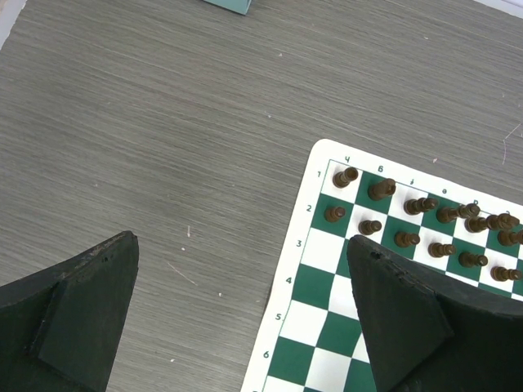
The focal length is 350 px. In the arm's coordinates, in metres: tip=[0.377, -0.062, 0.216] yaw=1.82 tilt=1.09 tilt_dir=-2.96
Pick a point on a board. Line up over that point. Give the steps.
Board: pixel (309, 357)
Where the gripper would land: (220, 259)
Error right in the image ~ 0.085 m
Error up in the image ~ -0.091 m
Image right, in the arm's axes = (cos(yaw), sin(yaw)) = (cos(1.82), sin(1.82)) = (-0.247, 0.969)
Image up, in the arm's axes = (-sin(yaw), cos(yaw)) = (-0.969, -0.247)
Move = error right * image right + error up * image up = 0.085 * (-0.247, 0.969) + (-0.091) * (-0.969, -0.247) = (0.067, 0.105) m
New position = tip + move = (0.377, -0.062) + (0.067, 0.105) = (0.444, 0.043) m
Length of the move = sqrt(0.067**2 + 0.105**2) = 0.125 m
Lined up before moving (within 0.02 m)? 0.125 >= 0.02, so no
